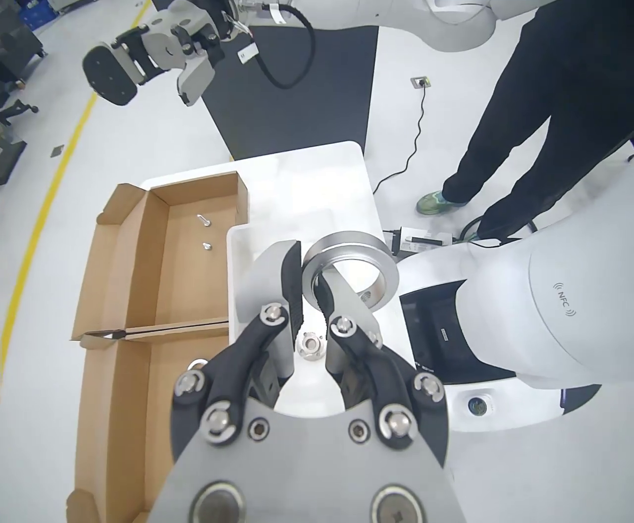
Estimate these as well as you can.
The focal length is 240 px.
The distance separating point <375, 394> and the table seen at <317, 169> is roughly 57 centimetres.
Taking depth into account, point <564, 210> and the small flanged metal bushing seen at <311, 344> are 167 centimetres apart.
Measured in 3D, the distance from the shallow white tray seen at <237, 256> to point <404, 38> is 252 centimetres.
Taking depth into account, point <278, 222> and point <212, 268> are 19 centimetres apart.
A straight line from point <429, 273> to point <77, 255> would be 198 centimetres long.
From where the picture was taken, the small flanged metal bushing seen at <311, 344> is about 42 centimetres away.
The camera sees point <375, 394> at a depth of 7 centimetres.
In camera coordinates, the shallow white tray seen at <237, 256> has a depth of 43 centimetres.
